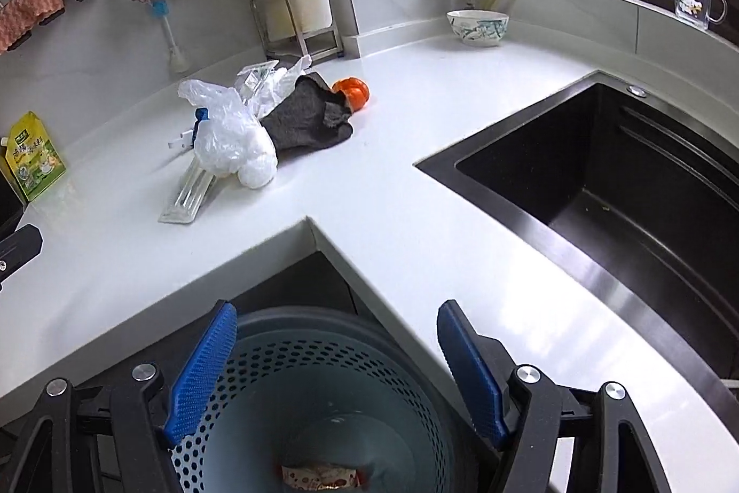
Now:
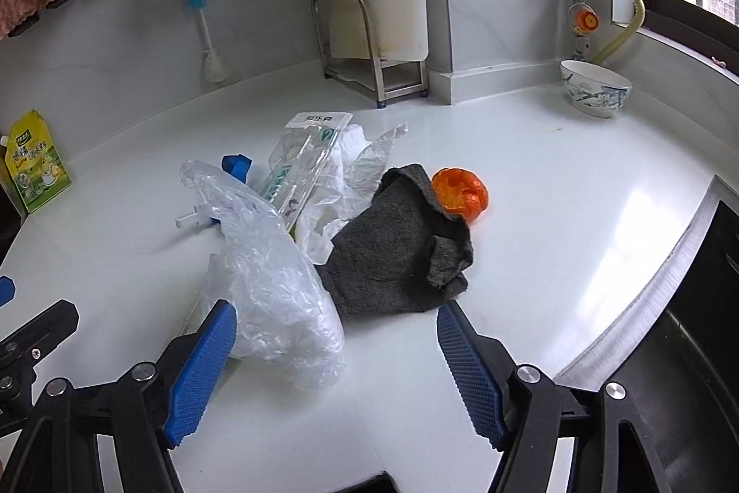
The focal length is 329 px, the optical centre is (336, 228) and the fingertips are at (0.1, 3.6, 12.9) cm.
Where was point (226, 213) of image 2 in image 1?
[207, 98]
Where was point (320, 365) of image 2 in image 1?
[261, 160]
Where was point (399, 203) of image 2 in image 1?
[303, 90]
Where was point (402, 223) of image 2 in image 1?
[306, 99]
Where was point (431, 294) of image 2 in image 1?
[329, 134]
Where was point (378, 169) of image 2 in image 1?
[293, 81]
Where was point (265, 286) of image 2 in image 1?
[229, 119]
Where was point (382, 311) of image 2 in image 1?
[299, 143]
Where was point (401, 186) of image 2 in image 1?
[304, 82]
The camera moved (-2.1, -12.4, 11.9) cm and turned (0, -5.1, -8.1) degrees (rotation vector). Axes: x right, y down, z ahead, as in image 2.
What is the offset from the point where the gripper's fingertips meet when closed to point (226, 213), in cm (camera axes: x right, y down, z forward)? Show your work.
Same point in image 1: (207, 98)
Lens distortion: too large to triangulate
Depth ~ 14.8 cm
Right of the camera ~ -5.2 cm
Down from the camera ~ -0.7 cm
From the fingertips = (right, down, depth) - fingertips = (-5.2, -0.7, 14.8) - (0.1, 3.6, 12.9) = (-5.3, -4.3, 1.9) cm
Would the fingertips close on that exact spot? no
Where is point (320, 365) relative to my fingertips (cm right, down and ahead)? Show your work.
Same point in image 1: (261, 160)
Lens distortion: small
Corrected for the turn = (261, 160) rotated by (0, 5.1, 8.1) degrees = (301, 153)
Disparity in y = 153 - 365 = -212 px
Pixels from centre = 153 - 228 = -75 px
Depth = (focal length * move down - pixels from centre * move ahead) / disparity = (329 * (-12.4) - (-75) * 11.9) / (-212) = (-4079.6 - (-892.5)) / (-212) = -3187.1 / (-212) = 15.0 cm
Right of the camera ~ -0.8 cm
Down from the camera ~ 6.6 cm
From the fingertips = (right, down, depth) - fingertips = (-0.8, 6.6, 15.0) - (0.1, 3.6, 12.9) = (-0.9, 3.0, 2.1) cm
Would the fingertips close on that exact spot? no
